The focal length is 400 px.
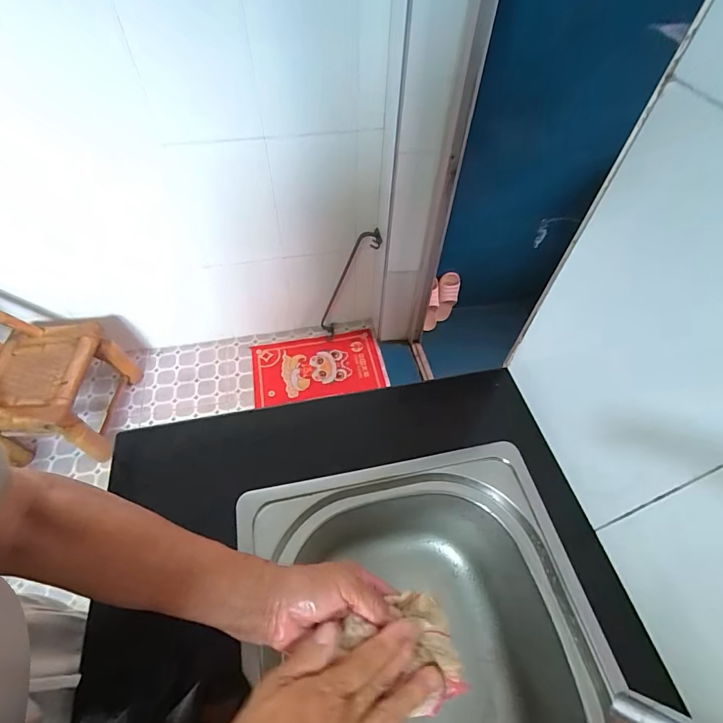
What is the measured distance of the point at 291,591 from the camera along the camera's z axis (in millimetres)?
335

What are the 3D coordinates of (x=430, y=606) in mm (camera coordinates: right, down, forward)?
(62, 219, 360)

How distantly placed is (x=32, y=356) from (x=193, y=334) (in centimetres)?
47.8

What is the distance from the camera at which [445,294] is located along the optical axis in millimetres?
1627

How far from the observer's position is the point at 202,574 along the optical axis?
1.101ft

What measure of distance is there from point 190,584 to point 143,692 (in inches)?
6.19

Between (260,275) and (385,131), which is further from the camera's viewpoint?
(260,275)

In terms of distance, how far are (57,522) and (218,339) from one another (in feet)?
4.216

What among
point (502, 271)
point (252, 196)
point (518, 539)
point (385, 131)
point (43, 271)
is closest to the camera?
point (518, 539)

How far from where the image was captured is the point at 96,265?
4.153ft

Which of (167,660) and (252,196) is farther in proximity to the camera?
(252,196)

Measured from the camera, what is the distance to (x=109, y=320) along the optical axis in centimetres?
139.5

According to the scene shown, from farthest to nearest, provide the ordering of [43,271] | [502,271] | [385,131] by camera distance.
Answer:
[502,271] → [43,271] → [385,131]

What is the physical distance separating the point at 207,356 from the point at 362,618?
4.388 ft

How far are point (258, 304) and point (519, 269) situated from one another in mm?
1160

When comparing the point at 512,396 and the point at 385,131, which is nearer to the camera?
the point at 512,396

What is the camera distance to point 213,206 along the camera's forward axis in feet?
3.765

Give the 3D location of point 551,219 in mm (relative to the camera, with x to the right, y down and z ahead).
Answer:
(776, -578, 1641)

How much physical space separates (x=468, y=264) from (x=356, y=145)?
3.358 feet

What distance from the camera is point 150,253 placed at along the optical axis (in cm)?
127.1

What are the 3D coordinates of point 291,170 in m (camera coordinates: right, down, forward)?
(-0.198, -0.544, 1.146)

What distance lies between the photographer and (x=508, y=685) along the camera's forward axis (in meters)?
0.545

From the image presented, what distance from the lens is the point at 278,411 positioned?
57.3 cm
